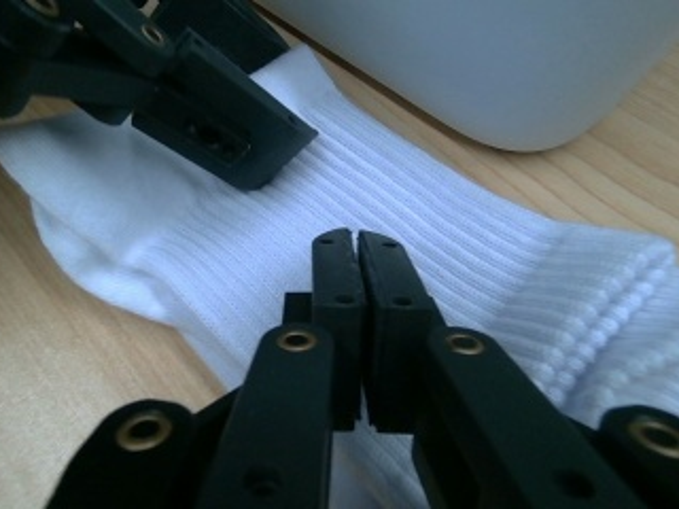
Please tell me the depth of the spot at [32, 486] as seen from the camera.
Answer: 0.097 metres
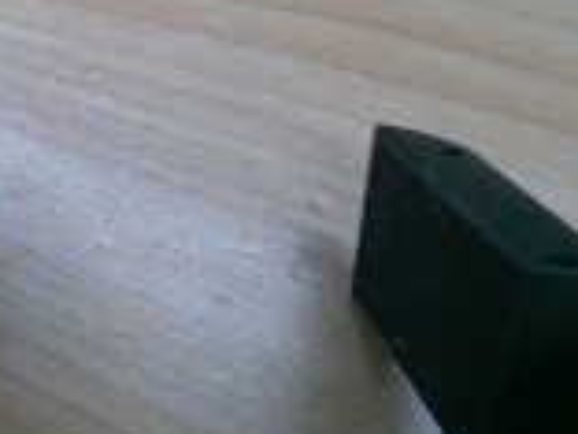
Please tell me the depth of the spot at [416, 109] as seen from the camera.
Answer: 0.131 metres
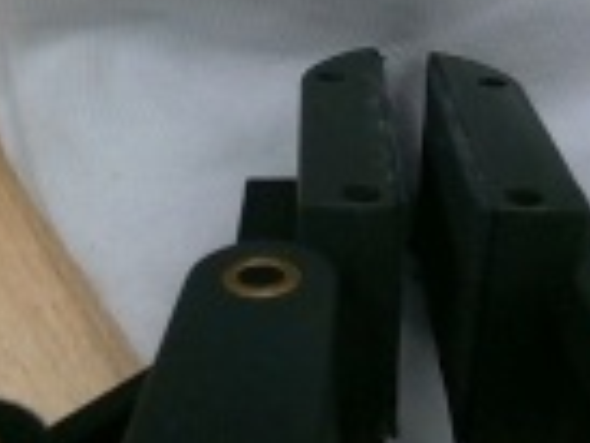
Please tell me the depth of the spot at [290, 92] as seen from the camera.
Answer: 0.107 metres
